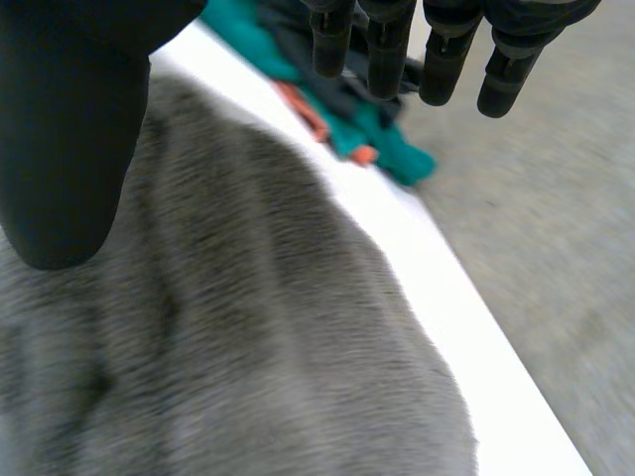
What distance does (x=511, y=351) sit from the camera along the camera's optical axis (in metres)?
0.572

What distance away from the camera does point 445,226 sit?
0.719 metres

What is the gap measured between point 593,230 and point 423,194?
0.290m

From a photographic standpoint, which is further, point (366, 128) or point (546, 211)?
point (546, 211)

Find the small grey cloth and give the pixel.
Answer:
[247,326]

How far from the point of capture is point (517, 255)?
626 mm

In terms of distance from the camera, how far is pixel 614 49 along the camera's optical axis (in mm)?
611

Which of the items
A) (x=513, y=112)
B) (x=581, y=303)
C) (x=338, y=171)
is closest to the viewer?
(x=338, y=171)

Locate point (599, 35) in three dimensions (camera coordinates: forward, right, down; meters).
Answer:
(0.631, 0.465, -0.325)

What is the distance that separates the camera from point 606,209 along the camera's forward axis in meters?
0.562

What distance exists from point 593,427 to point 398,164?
44.9cm

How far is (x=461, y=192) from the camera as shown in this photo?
71.9 cm

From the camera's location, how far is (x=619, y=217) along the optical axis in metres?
0.549

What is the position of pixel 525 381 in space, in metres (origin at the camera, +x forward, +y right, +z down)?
(0.534, 0.291, 0.202)

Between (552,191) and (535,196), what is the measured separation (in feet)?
0.081

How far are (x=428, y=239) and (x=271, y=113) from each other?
303mm

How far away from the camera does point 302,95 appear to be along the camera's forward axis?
19.29 inches
